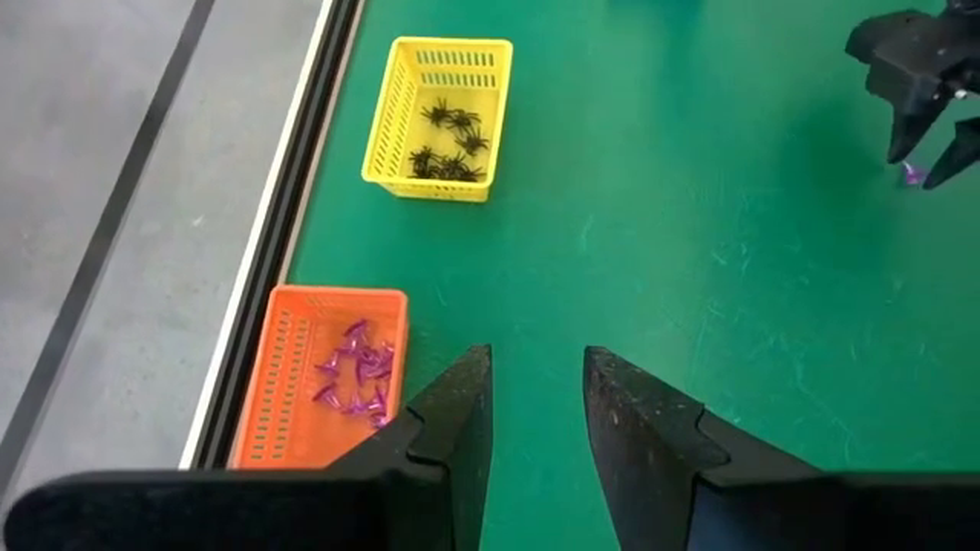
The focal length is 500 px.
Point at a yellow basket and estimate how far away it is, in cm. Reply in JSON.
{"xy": [450, 69], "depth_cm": 48.4}
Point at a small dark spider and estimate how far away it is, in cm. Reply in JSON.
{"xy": [437, 115], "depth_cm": 49.5}
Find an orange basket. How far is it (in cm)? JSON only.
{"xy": [297, 433], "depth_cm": 41.1}
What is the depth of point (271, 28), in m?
1.659
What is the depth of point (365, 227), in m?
0.471
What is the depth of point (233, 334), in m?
0.437
